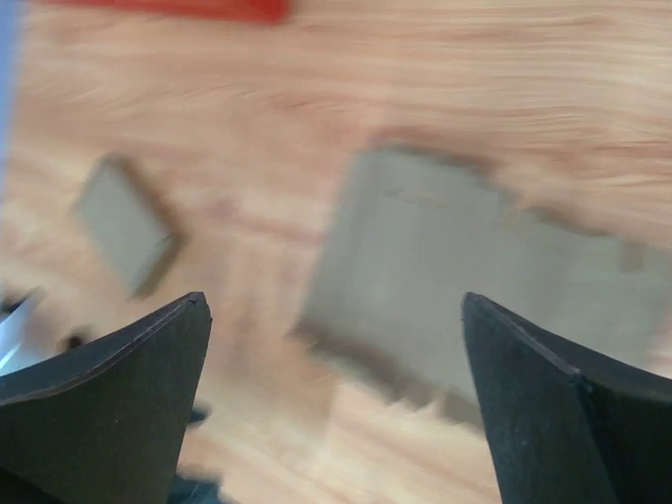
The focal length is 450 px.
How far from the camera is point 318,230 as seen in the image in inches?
14.96

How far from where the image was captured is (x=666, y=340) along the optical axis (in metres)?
0.269

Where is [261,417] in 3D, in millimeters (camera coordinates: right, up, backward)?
(-67, -151, -411)

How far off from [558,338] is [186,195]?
409mm

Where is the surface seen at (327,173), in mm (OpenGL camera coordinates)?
(-7, 65, -375)

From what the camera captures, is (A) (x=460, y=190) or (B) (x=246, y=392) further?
(B) (x=246, y=392)

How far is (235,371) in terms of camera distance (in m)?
0.424

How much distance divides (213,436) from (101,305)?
0.206 meters

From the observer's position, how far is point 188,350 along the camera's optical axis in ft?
0.418

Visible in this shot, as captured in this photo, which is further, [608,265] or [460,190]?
[460,190]

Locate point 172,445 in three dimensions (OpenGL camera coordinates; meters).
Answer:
(-0.042, -0.050, -0.116)

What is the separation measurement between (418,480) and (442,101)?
11.25 inches

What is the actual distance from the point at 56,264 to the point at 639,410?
24.65 inches

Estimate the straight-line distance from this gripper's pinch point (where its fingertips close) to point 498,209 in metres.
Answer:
0.207

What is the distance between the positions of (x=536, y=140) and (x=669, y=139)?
0.074m

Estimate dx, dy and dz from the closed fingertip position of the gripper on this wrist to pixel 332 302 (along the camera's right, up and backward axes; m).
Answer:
(0.003, -0.025, -0.225)

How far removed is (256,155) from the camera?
0.408 m

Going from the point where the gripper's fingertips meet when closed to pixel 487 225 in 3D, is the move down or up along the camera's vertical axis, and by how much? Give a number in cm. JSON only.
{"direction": "up", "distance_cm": 3.6}

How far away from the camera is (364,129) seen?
0.358 meters

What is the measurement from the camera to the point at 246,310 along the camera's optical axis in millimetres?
417

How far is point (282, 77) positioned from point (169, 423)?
1.124ft

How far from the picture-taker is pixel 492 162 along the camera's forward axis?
31.4cm

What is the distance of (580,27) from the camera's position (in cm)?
28.7

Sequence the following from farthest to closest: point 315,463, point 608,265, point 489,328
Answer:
1. point 315,463
2. point 608,265
3. point 489,328

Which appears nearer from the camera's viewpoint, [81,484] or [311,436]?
[81,484]

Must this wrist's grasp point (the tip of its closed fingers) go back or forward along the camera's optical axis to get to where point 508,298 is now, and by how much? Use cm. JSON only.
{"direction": "forward", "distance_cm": 16.1}

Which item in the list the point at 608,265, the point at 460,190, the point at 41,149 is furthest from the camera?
the point at 41,149
